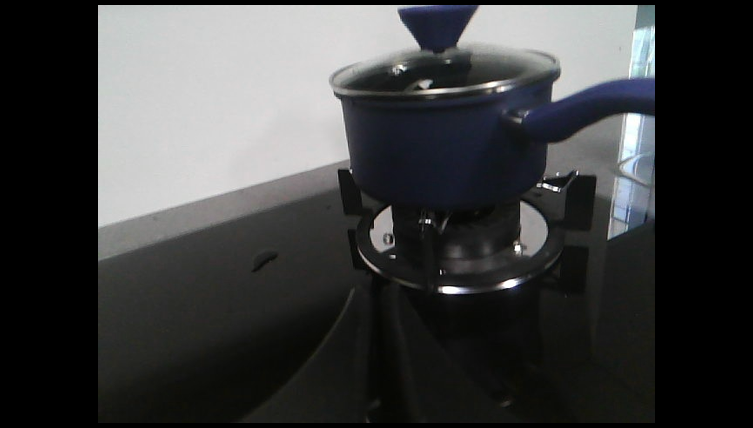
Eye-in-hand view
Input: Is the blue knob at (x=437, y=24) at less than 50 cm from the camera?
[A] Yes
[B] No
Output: A
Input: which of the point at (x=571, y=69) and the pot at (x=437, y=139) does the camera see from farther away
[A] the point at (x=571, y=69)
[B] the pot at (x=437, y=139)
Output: A
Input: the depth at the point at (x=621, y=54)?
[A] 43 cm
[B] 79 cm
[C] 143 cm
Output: B
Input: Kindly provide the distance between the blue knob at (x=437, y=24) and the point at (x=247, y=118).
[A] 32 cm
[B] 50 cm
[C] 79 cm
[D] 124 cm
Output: A
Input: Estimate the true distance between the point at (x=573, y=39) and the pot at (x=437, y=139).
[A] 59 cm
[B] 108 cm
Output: A
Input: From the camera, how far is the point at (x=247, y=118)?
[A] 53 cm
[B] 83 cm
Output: A
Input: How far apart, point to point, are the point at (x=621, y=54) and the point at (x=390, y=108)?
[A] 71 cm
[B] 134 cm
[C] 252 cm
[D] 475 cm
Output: A
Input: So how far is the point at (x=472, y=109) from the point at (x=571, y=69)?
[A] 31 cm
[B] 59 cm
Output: B
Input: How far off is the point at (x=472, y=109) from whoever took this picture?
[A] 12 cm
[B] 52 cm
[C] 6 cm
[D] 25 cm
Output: D
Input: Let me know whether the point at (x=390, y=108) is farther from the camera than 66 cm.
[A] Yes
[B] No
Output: B
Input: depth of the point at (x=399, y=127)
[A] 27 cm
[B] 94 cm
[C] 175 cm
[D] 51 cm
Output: A
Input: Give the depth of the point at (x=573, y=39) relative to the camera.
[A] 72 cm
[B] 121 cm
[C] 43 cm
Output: A
